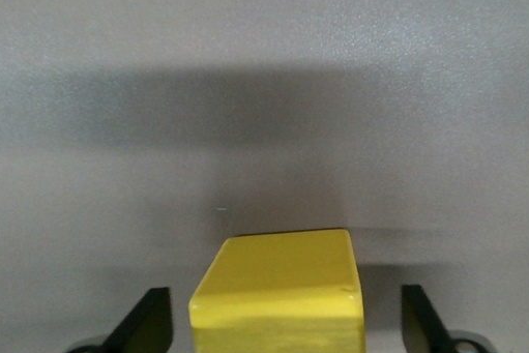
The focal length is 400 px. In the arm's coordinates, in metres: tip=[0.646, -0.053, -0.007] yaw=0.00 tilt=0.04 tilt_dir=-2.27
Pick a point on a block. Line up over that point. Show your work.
Block: pixel (282, 313)
Where the gripper would land: (286, 294)
Error right in the picture ~ 0.003 m
Error up in the picture ~ 0.019 m (measured in the arm's xy plane; from this camera angle, the point appears below the landing spot)
Picture right, in the arm's axes = (cos(yaw), sin(yaw)) = (cos(0.00), sin(0.00)) = (1.000, 0.000)
Picture up, in the arm's axes = (-sin(yaw), cos(yaw)) = (0.000, 1.000)
Move = error right * picture right + error up * picture up = 0.003 * (1.000, 0.000) + 0.019 * (0.000, 1.000) = (0.003, 0.019) m
Target = tip + move = (0.646, -0.053) + (0.003, 0.019) = (0.649, -0.034) m
Distance to move = sqrt(0.003**2 + 0.019**2) = 0.019 m
Lined up before moving (within 0.02 m)? 0.019 < 0.02, so yes
